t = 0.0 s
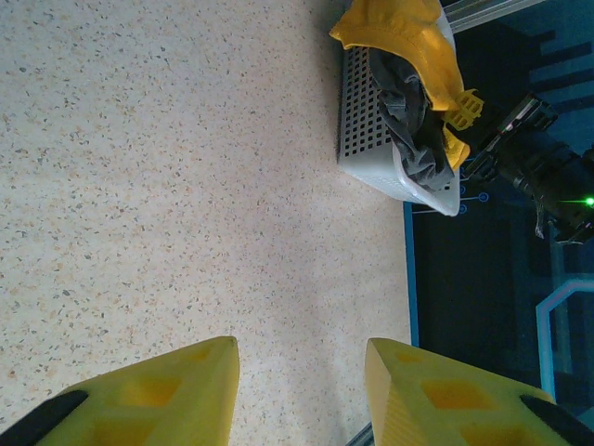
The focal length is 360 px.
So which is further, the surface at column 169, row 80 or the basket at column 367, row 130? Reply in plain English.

Checking the surface at column 169, row 80 against the basket at column 367, row 130, the farther from the camera turns out to be the basket at column 367, row 130.

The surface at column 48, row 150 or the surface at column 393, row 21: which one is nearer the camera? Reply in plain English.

When the surface at column 48, row 150 and the surface at column 393, row 21 are compared by distance to the camera, the closer is the surface at column 48, row 150.

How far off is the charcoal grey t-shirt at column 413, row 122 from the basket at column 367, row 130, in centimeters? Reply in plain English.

The estimated distance from the charcoal grey t-shirt at column 413, row 122 to the basket at column 367, row 130 is 7.0cm.

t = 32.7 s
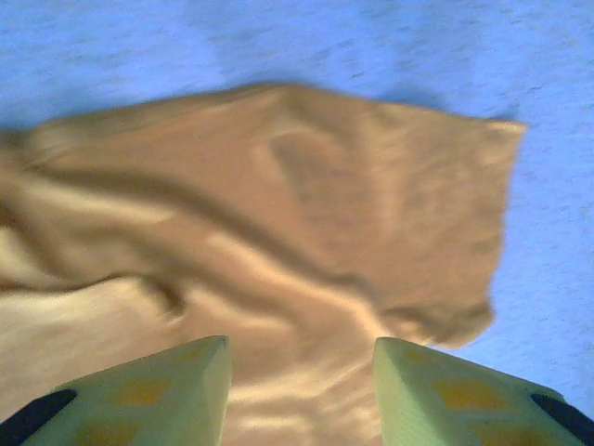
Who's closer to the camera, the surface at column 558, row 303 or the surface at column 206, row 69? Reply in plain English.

In the comparison between the surface at column 558, row 303 and the surface at column 206, row 69, the closer to the camera is the surface at column 206, row 69.

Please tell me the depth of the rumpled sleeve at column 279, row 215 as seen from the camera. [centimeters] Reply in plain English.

In this image, the depth of the rumpled sleeve at column 279, row 215 is roughly 20.3cm.

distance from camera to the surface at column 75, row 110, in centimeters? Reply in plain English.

The surface at column 75, row 110 lies at roughly 15.8cm from the camera.

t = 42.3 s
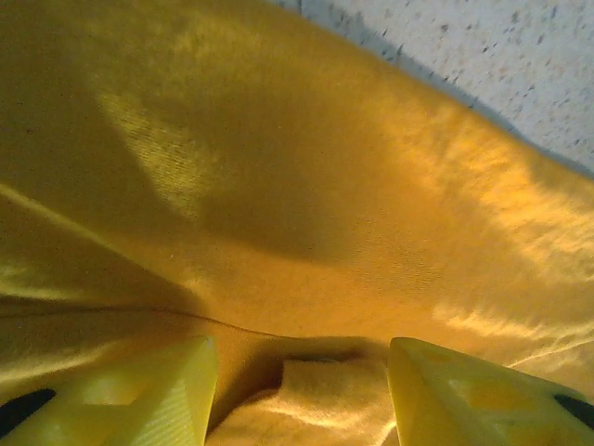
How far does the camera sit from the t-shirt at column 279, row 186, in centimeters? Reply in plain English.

The t-shirt at column 279, row 186 appears at a camera distance of 10.5cm.

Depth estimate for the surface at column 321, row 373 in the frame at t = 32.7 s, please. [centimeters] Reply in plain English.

The distance from the camera to the surface at column 321, row 373 in the frame at t = 32.7 s is 23.3cm.

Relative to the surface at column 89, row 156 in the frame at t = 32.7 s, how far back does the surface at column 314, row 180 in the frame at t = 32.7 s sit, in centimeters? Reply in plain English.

The range offset of the surface at column 314, row 180 in the frame at t = 32.7 s beyond the surface at column 89, row 156 in the frame at t = 32.7 s is 4.2cm.

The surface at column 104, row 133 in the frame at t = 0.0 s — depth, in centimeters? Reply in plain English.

The camera is separated from the surface at column 104, row 133 in the frame at t = 0.0 s by 25.9cm.

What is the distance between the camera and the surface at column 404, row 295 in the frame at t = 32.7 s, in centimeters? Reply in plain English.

In camera coordinates, the surface at column 404, row 295 in the frame at t = 32.7 s has a depth of 24.6cm.

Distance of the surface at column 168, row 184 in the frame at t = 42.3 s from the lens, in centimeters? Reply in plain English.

From the lens, the surface at column 168, row 184 in the frame at t = 42.3 s is about 8.9cm away.

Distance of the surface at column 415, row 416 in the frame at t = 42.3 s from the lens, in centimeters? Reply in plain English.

Measured from the camera, the surface at column 415, row 416 in the frame at t = 42.3 s is 7.4cm away.

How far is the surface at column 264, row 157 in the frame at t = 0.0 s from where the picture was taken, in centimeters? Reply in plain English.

The surface at column 264, row 157 in the frame at t = 0.0 s is at a depth of 39.3cm.

